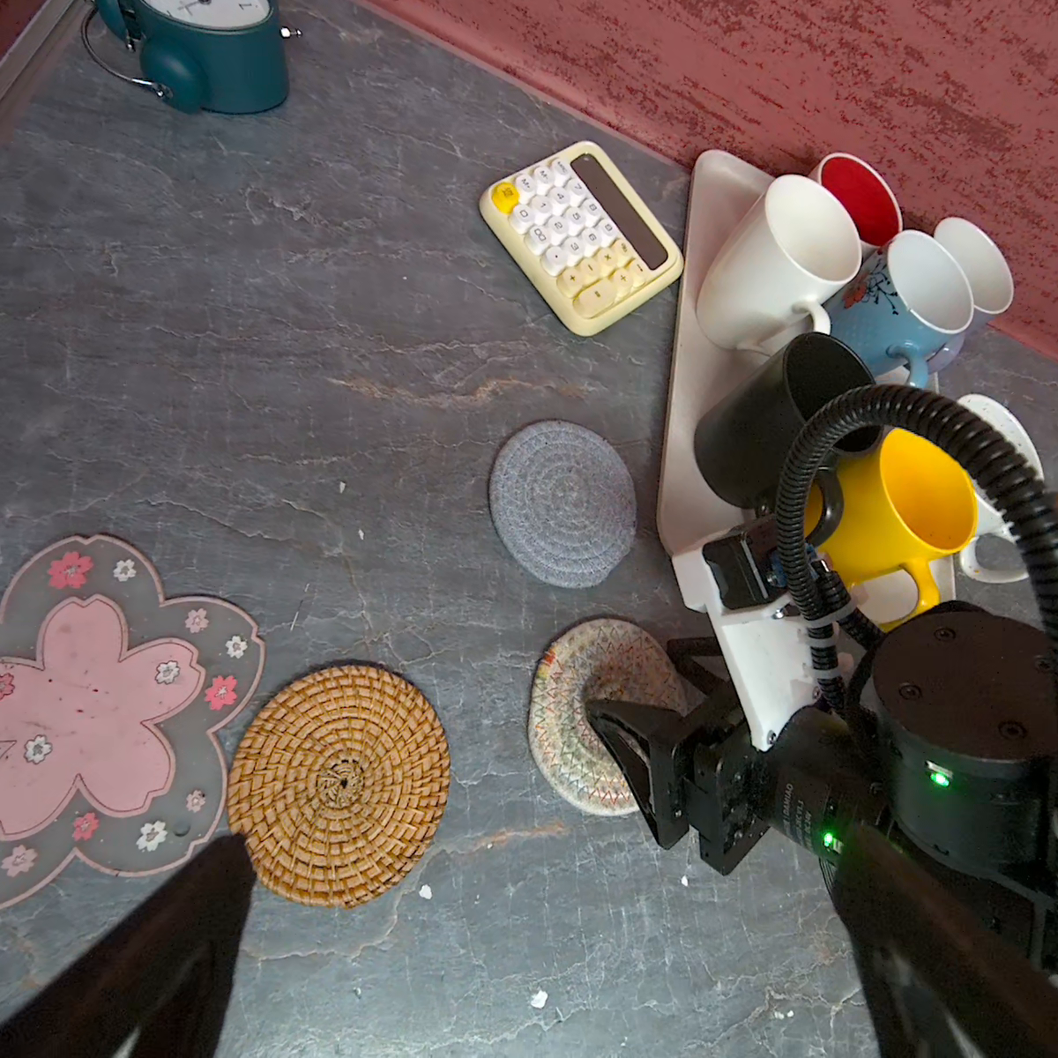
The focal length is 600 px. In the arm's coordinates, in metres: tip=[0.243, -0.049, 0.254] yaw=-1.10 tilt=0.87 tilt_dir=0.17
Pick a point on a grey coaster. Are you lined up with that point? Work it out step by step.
Grey coaster: at (564, 512)
Where the gripper would land, going straight down: (382, 794)
Gap right in the picture ≈ 0.103 m
Gap up in the picture ≈ 0.158 m
Picture right, in the arm's axes = (cos(yaw), sin(yaw)) = (cos(-1.10), sin(-1.10)) = (0.454, -0.891)
Picture up, in the arm's axes = (-sin(yaw), cos(yaw)) = (0.891, 0.454)
Move = gap right × picture right + gap up × picture up = 0.103 × (0.454, -0.891) + 0.158 × (0.891, 0.454) = (0.188, -0.020) m
New position = tip + move = (0.243, -0.049) + (0.188, -0.020) = (0.431, -0.069) m
Length of the move = √(0.188² + (-0.020)²) = 0.189 m
Lined up (within 0.02 m)? 0.189 ≥ 0.02, so no
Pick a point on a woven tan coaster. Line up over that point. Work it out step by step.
Woven tan coaster: at (341, 762)
Where the gripper would land, going straight down: (382, 794)
Gap right in the picture ≈ -0.022 m
Gap up in the picture ≈ 0.014 m
Picture right, in the arm's axes = (cos(yaw), sin(yaw)) = (cos(-1.10), sin(-1.10)) = (0.454, -0.891)
Picture up, in the arm's axes = (-sin(yaw), cos(yaw)) = (0.891, 0.454)
Move = gap right × picture right + gap up × picture up = -0.022 × (0.454, -0.891) + 0.014 × (0.891, 0.454) = (0.002, 0.026) m
New position = tip + move = (0.243, -0.049) + (0.002, 0.026) = (0.245, -0.023) m
Length of the move = √(0.002² + 0.026²) = 0.026 m
Lined up before the move (within 0.02 m)? 0.026 ≥ 0.02, so no
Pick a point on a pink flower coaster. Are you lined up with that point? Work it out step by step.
Pink flower coaster: at (53, 711)
Where the gripper would land, going straight down: (382, 794)
Gap right in the picture ≈ -0.151 m
Gap up in the picture ≈ 0.036 m
Picture right, in the arm's axes = (cos(yaw), sin(yaw)) = (cos(-1.10), sin(-1.10)) = (0.454, -0.891)
Picture up, in the arm's axes = (-sin(yaw), cos(yaw)) = (0.891, 0.454)
Move = gap right × picture right + gap up × picture up = -0.151 × (0.454, -0.891) + 0.036 × (0.891, 0.454) = (-0.036, 0.151) m
New position = tip + move = (0.243, -0.049) + (-0.036, 0.151) = (0.207, 0.102) m
Length of the move = √((-0.036)² + 0.151²) = 0.155 m
Lined up (within 0.02 m)? 0.155 ≥ 0.02, so no
